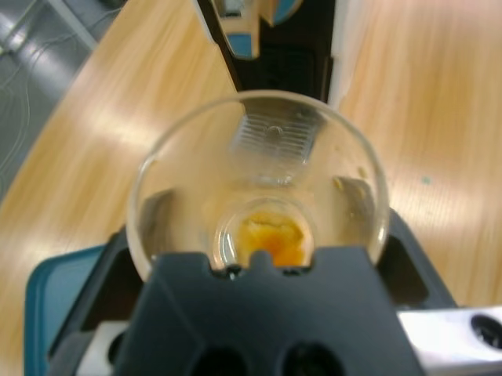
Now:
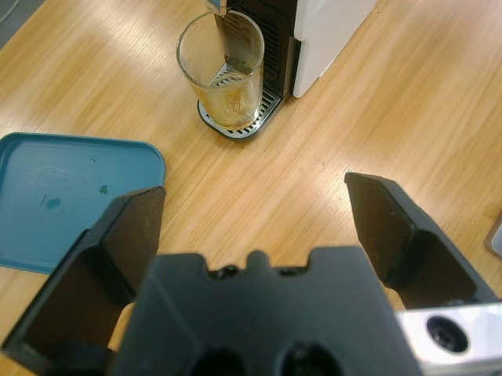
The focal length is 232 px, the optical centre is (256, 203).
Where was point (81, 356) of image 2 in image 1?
on the gripper
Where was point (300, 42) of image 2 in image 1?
[332, 60]
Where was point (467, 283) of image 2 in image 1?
on the gripper
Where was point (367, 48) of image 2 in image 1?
[380, 51]
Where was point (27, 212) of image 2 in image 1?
hidden
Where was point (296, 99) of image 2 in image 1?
[328, 124]
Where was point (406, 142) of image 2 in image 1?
[474, 125]
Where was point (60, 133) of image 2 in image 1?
[93, 244]
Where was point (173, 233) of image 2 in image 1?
hidden
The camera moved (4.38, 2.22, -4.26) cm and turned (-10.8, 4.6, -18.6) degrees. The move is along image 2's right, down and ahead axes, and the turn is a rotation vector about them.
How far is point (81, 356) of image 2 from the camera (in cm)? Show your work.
Same point in image 1: it moves with the camera, so can't triangulate
Depth ≈ 5.6 cm
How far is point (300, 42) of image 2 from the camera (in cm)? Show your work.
Same point in image 1: (332, 60)
Lens distortion: small
Corrected for the turn = (332, 60) rotated by (10.8, -4.6, 18.6) degrees = (374, 32)
Disparity in x = 374 - 300 = 74 px
Pixels from centre = 374 - 256 = 118 px
Depth = (focal length × move right - pixels from centre × move ahead) / disparity = (232 × 4.38 - 118 × (-4.26)) / 74 = (1016.16 - (-502.68)) / 74 = 1518.84 / 74 = 20.5 cm
